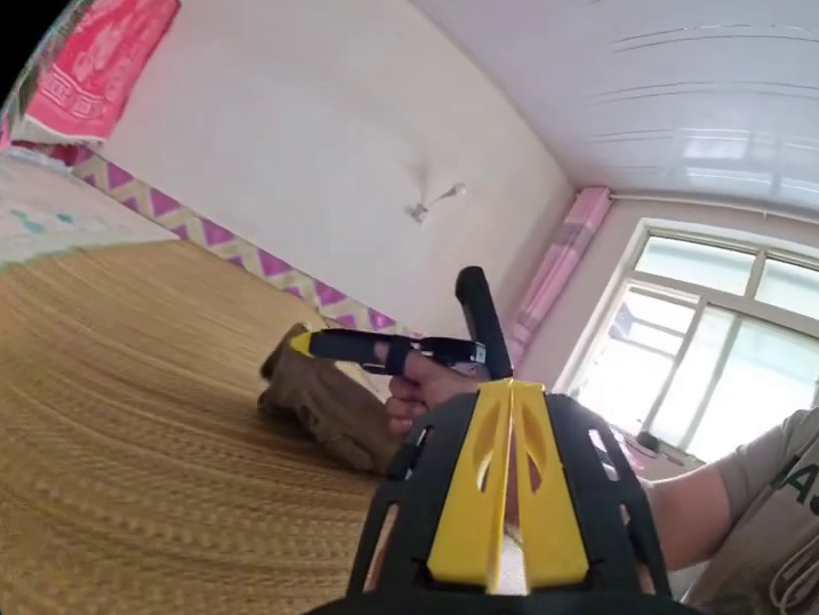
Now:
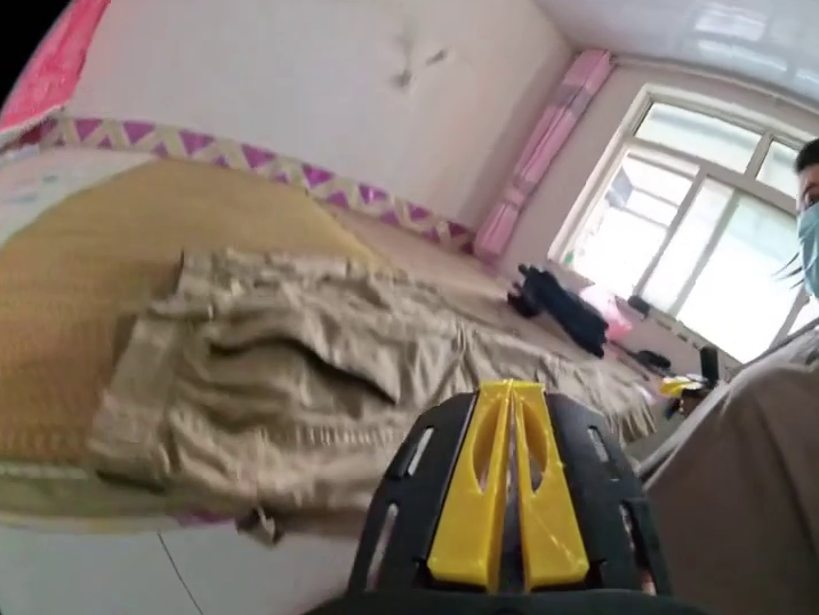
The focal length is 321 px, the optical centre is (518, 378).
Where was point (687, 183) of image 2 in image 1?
[688, 312]
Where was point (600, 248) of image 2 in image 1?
[606, 380]
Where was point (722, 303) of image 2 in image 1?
[732, 427]
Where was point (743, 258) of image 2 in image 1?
[750, 381]
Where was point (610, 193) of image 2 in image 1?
[613, 327]
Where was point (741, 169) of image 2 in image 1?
[740, 292]
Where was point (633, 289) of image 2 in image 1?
[642, 425]
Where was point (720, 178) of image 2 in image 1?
[719, 304]
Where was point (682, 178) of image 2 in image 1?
[684, 308]
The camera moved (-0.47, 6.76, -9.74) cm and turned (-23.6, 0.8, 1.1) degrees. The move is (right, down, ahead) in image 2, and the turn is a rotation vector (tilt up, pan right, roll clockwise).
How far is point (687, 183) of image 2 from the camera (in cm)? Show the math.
Match in image 1: (688, 312)
Lens distortion: too large to triangulate
Depth by eye ≈ 210.2 cm
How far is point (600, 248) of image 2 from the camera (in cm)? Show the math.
Match in image 1: (606, 380)
Lens distortion: small
Corrected for the turn = (606, 380) rotated by (23.6, -0.8, -1.1) degrees = (607, 239)
Parallax in y = 239 - 248 = -9 px, too small to triangulate
Depth by eye ≈ 253.1 cm
